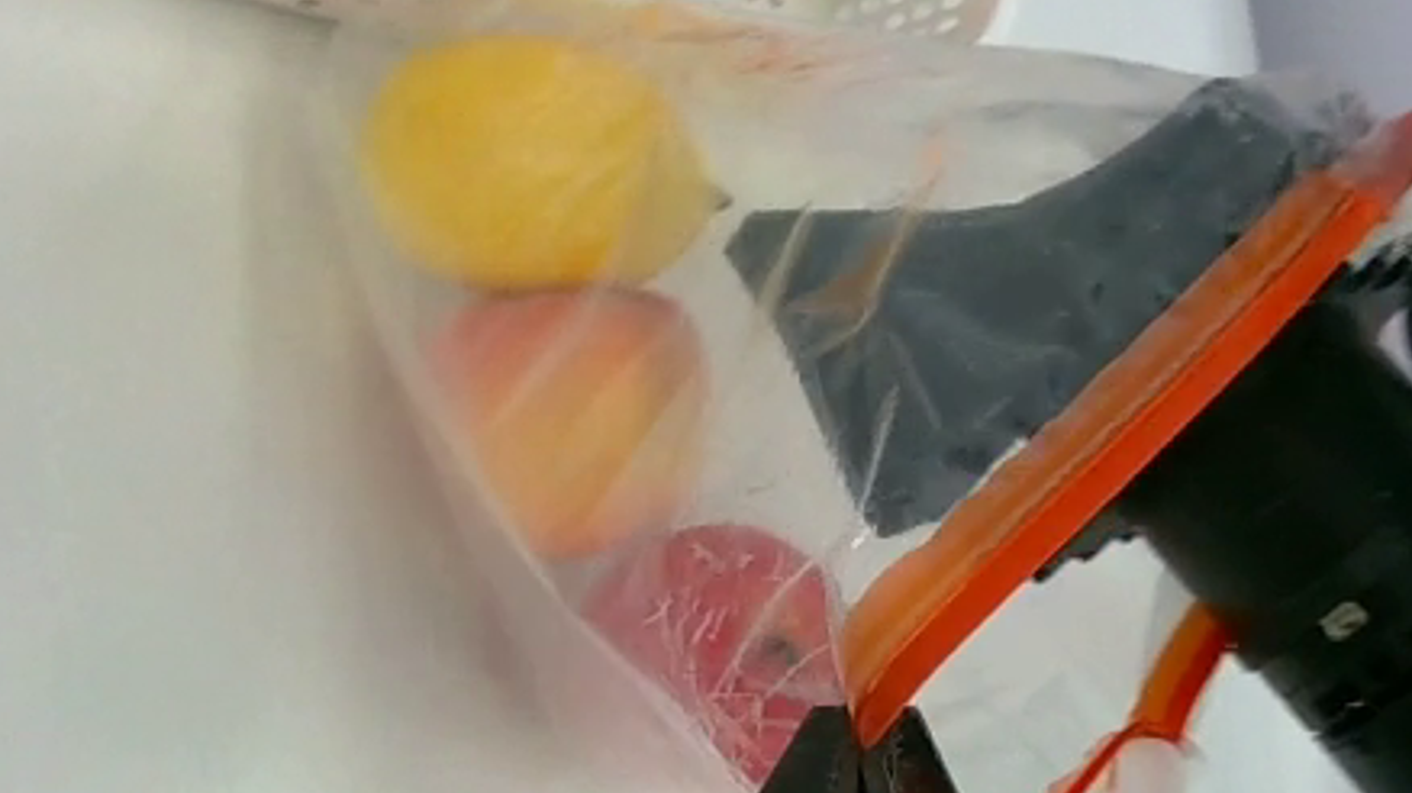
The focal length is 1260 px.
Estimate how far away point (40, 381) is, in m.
0.29
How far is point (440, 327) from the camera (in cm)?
34.1
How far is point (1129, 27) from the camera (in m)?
0.66
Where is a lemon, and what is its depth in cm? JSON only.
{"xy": [527, 166], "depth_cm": 32.0}
